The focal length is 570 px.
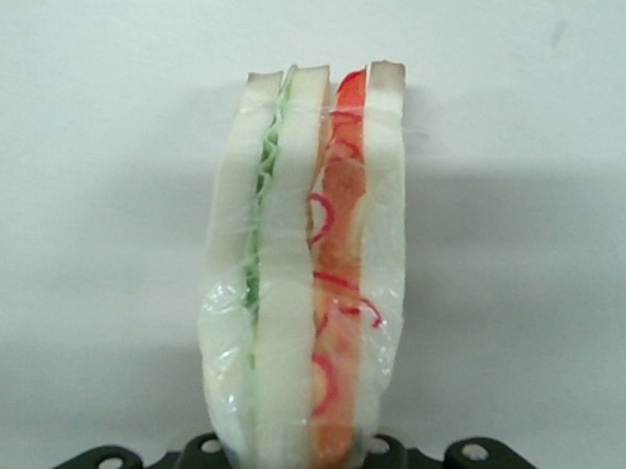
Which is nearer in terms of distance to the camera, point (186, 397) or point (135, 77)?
point (135, 77)

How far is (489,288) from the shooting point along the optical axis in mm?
230

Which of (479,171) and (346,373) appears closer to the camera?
(346,373)

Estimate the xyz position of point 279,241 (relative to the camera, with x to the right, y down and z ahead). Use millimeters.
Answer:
(-7, 1, 119)

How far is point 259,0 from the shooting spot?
0.664 feet

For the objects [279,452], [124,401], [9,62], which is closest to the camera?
[279,452]

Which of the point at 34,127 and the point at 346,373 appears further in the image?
the point at 34,127

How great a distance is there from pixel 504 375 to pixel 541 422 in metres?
0.029

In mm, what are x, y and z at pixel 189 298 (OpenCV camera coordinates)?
(-48, 25, 228)

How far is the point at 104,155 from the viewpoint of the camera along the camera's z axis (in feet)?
0.702

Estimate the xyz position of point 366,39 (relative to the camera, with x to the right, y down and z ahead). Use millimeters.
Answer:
(20, -71, 206)

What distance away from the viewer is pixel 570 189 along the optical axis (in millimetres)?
222

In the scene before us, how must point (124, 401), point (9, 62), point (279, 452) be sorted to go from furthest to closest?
point (124, 401), point (9, 62), point (279, 452)

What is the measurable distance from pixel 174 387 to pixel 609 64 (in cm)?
21.3

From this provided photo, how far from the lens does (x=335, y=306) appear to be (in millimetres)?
113

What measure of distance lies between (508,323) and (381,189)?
137mm

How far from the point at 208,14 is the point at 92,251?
0.325ft

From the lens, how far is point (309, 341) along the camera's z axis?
0.357 feet

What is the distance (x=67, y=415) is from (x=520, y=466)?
0.193 meters

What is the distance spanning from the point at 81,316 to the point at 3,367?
39 millimetres

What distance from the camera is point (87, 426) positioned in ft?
0.788

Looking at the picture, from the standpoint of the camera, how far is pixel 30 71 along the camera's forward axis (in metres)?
0.206

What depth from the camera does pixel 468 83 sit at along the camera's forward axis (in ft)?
0.693
